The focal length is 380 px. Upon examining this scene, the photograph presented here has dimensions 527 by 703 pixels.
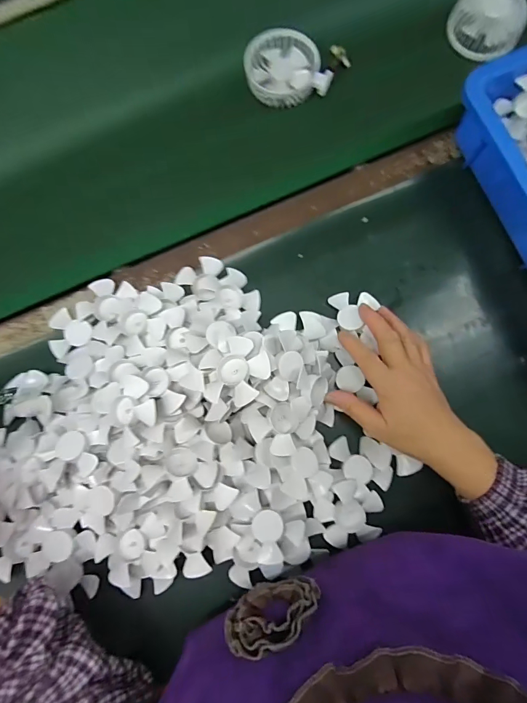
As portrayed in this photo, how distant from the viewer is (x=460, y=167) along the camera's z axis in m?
0.467

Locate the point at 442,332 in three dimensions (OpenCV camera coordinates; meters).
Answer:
(0.208, -0.022, 0.440)

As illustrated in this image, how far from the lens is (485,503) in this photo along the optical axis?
343mm

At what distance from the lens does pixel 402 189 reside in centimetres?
46.7

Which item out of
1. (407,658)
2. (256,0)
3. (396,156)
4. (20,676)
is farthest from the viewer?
(256,0)

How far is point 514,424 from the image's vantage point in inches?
16.40

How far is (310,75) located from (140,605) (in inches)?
25.48

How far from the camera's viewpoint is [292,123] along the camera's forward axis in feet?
1.869

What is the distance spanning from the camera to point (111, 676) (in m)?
0.333

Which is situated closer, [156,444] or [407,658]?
[407,658]

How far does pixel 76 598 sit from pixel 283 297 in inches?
15.49

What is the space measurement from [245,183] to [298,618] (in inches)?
22.60

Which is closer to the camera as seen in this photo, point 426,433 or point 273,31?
point 426,433

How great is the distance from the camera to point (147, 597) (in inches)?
15.66

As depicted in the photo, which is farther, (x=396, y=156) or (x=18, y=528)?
(x=396, y=156)

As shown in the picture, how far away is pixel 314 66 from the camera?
1.567 feet

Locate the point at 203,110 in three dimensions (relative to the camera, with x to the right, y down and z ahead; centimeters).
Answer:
(-8.8, -35.5, 56.0)

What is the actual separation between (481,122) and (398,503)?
1.336 ft

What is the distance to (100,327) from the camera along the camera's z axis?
0.432 metres

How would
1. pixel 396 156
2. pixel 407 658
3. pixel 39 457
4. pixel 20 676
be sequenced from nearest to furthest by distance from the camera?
pixel 407 658, pixel 20 676, pixel 39 457, pixel 396 156

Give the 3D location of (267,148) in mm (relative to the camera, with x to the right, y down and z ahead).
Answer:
(6, -315, 589)

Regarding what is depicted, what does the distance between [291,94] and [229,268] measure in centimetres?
24.8

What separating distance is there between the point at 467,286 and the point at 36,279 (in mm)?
609
